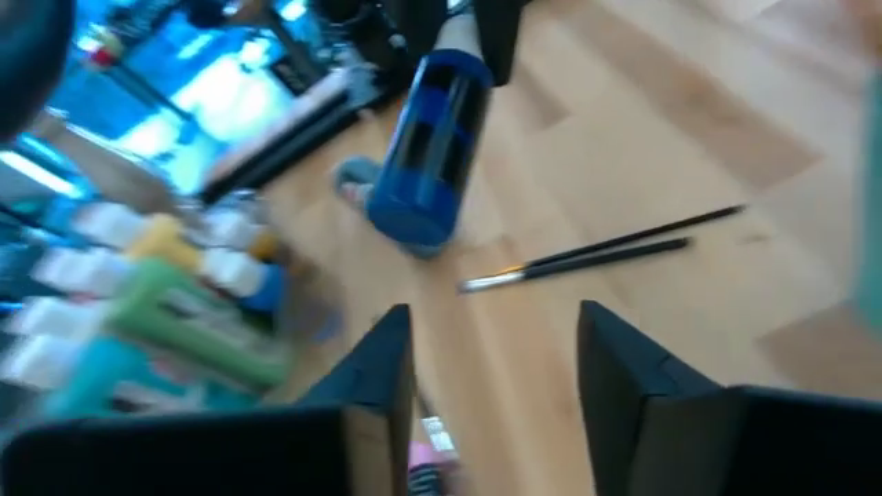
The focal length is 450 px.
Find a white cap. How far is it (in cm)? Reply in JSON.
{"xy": [108, 222], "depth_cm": 30.8}
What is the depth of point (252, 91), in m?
3.436
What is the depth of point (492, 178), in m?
0.375
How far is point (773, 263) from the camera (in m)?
0.227
